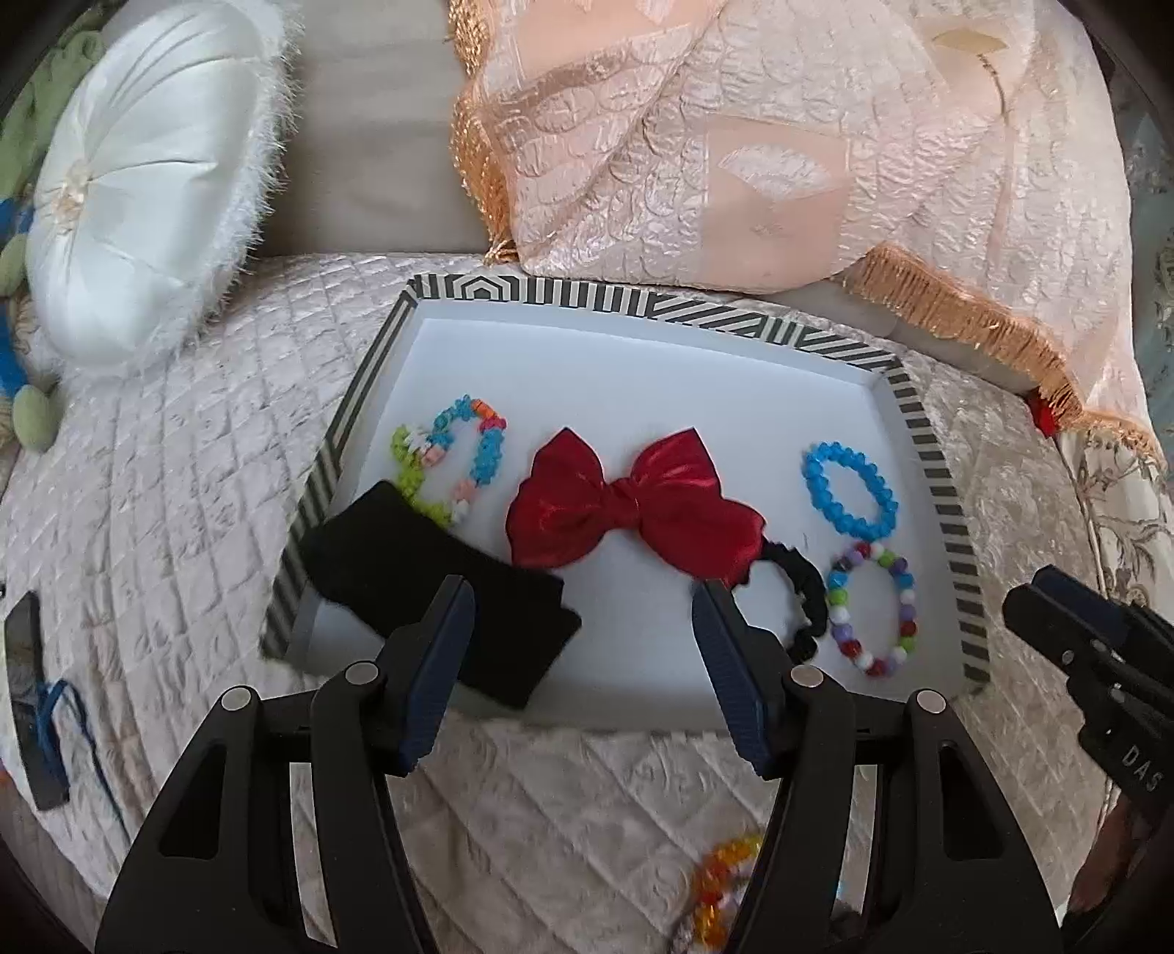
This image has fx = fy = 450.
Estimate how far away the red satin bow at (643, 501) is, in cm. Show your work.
Actual size ≈ 10.4 cm
Endpoints: (519, 489), (756, 512)
Size in the image = √((756 - 519)² + (512 - 489)²) = 238 px
Depth = focal length × actual size / size in the image = 450 × 10.4 / 238 = 19.7 cm
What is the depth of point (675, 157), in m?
0.252
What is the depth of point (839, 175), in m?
0.216
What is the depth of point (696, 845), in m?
0.138
